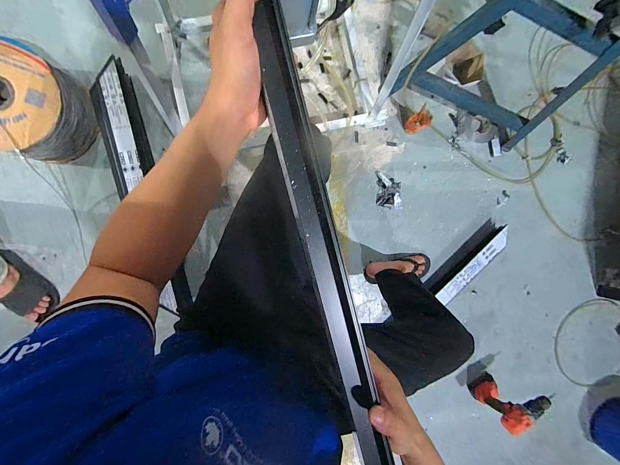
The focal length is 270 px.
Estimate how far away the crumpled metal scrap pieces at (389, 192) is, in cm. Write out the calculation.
Opposite edges: (383, 173), (383, 208)
Actual size ≈ 13.6 cm
Size in the image = 208 - 173 = 35 px
Depth = focal length · actual size / size in the image = 270 · 13.6 / 35 = 104.9 cm
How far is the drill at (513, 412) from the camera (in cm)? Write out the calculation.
Opposite edges: (480, 373), (533, 425)
Actual size ≈ 29.6 cm
Size in the image = √((533 - 480)² + (425 - 373)²) = 74 px
Depth = focal length · actual size / size in the image = 270 · 29.6 / 74 = 108.0 cm
